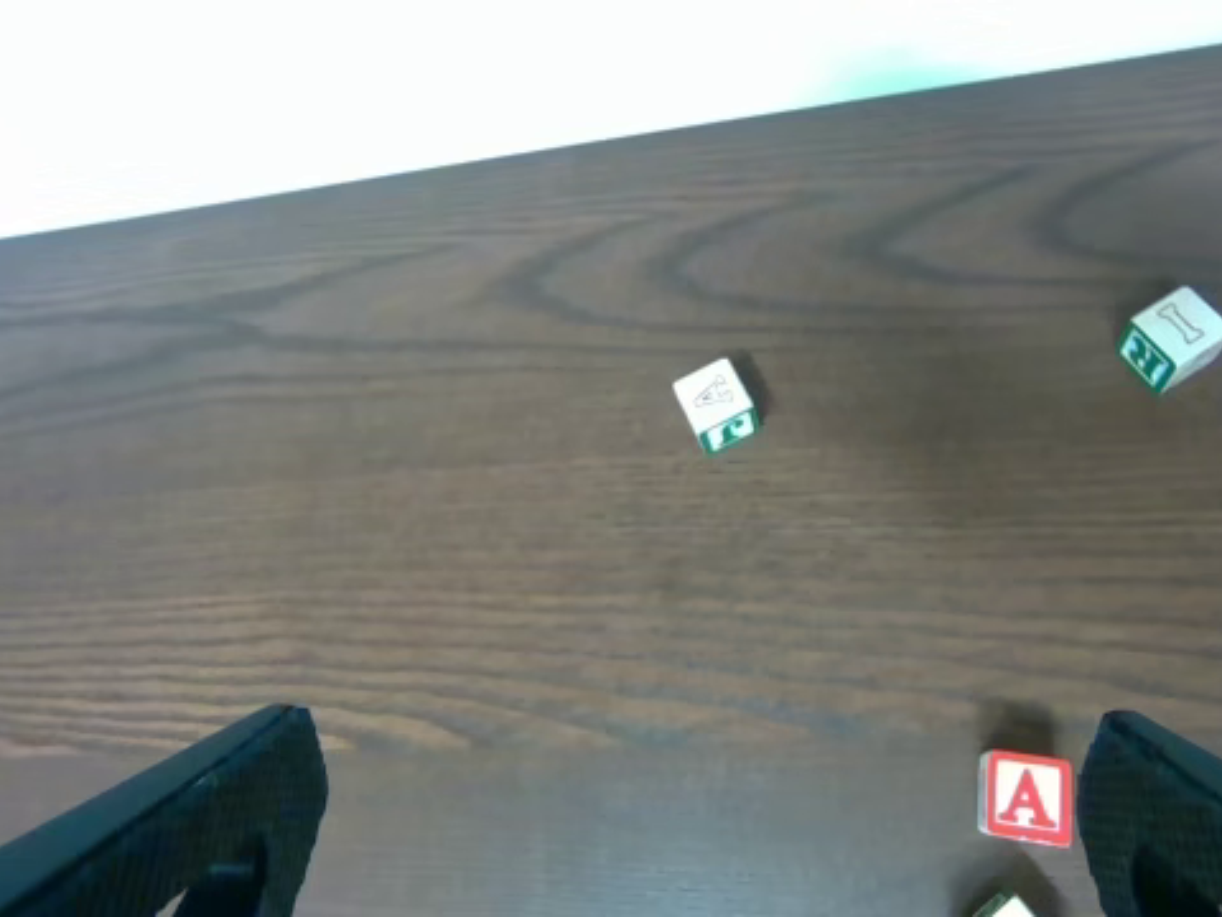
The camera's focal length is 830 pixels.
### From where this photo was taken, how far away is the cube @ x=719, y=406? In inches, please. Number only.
15.4

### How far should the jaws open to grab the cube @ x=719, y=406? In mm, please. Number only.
29

